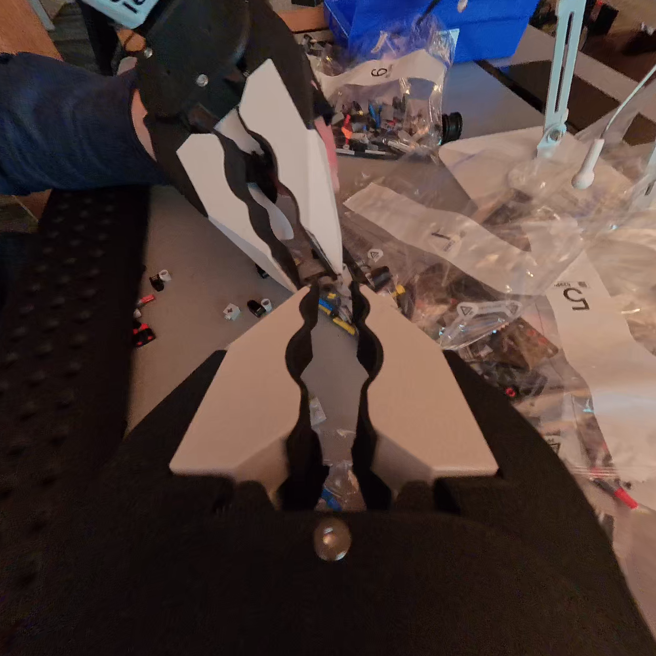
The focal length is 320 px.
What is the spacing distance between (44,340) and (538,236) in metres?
0.365

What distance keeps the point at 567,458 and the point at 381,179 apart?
290 mm

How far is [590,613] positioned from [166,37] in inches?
9.78

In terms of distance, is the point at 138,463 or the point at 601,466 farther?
the point at 601,466

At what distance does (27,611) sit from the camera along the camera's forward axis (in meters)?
0.154

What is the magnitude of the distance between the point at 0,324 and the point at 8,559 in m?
0.166

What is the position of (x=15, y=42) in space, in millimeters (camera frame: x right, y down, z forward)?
(-494, -453, 502)

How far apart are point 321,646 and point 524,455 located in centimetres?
5.0

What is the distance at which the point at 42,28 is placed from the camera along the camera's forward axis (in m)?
0.572

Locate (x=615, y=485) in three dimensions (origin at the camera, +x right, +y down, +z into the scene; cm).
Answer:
(16.1, 8.8, 17.9)

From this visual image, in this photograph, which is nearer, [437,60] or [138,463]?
[138,463]

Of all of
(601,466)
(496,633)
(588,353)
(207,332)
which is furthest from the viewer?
(207,332)

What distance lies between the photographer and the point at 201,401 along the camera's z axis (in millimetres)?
79

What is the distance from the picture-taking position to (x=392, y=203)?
29.9cm

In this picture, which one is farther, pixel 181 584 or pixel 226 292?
pixel 226 292

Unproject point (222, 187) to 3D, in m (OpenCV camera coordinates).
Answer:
(-0.052, -0.070, 0.156)

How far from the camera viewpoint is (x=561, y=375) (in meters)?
0.191

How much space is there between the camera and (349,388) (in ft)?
0.741

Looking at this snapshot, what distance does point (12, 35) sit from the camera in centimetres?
50.0

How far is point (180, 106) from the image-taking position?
6.26 inches

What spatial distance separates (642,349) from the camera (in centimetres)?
18.5

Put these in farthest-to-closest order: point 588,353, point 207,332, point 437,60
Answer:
point 437,60
point 207,332
point 588,353

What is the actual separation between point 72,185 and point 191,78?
0.825 ft
